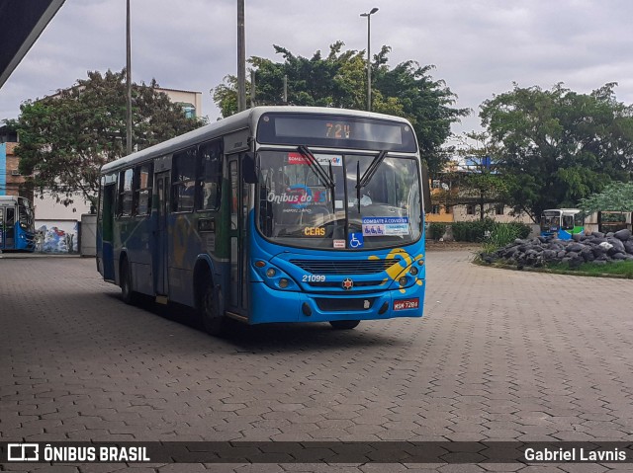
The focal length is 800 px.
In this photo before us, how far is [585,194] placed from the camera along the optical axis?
51.8 metres

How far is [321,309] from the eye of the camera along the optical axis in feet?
32.8

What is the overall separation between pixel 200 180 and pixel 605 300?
9.48 metres

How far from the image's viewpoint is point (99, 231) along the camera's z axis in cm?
1902

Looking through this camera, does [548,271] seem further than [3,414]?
Yes

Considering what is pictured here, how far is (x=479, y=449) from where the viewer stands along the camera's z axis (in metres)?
5.62

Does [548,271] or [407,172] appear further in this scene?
[548,271]

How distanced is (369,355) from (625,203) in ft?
81.9

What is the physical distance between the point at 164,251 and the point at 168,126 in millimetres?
30469

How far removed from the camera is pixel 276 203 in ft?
32.6

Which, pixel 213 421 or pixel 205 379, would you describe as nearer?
pixel 213 421

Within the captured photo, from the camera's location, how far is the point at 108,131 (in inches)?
1695

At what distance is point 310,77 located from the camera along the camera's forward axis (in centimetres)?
4550

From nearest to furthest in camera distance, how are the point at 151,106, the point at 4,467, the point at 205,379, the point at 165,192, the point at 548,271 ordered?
the point at 4,467
the point at 205,379
the point at 165,192
the point at 548,271
the point at 151,106

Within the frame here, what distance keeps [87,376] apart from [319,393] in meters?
2.61

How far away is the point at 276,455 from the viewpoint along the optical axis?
18.0 feet

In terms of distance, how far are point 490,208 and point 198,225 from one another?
4962cm

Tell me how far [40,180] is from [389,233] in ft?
116

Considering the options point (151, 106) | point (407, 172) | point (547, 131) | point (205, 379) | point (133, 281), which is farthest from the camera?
point (547, 131)

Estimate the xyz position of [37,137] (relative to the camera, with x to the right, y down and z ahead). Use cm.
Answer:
(-1472, -521, 4219)

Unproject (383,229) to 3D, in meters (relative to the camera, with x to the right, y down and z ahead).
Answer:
(0.86, -0.09, 10.36)

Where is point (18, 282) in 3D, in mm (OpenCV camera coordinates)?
(-8611, 1342, 23125)

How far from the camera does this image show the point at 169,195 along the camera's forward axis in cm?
1338
